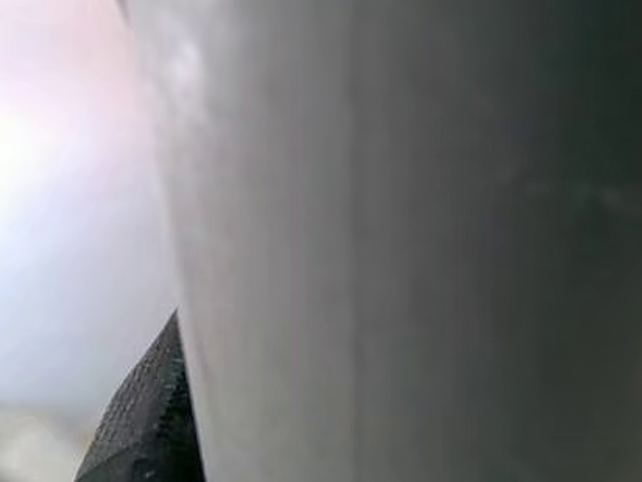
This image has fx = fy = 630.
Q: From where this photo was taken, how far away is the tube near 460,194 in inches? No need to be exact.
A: 2 in.
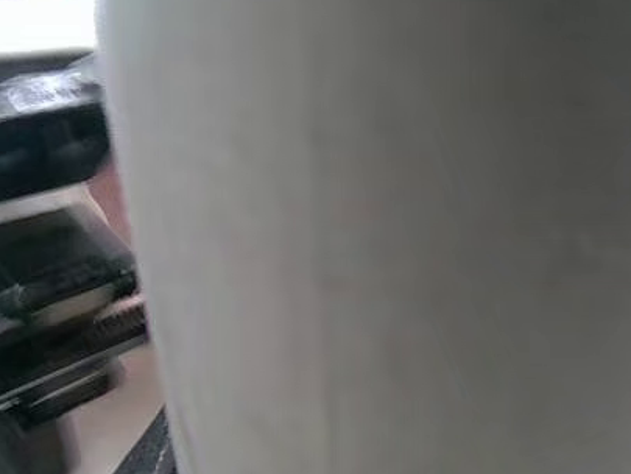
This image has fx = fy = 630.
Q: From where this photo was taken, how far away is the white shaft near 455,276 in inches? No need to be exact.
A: 2 in.
